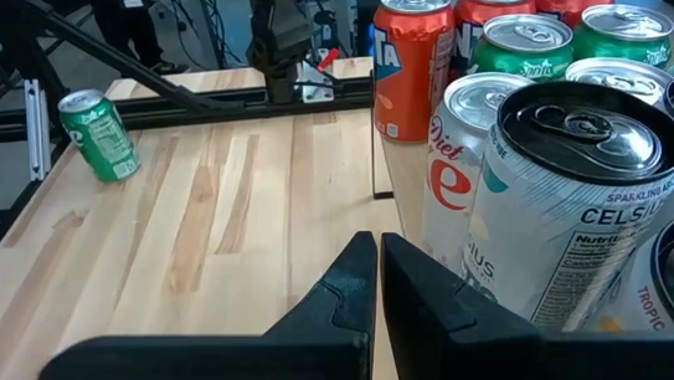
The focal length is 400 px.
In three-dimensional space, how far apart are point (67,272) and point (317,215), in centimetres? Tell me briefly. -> Close to 30.3 cm.
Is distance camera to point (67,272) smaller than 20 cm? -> no
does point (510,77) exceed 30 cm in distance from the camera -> no
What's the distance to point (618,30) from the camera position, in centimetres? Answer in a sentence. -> It's roughly 24.2 cm from the lens.
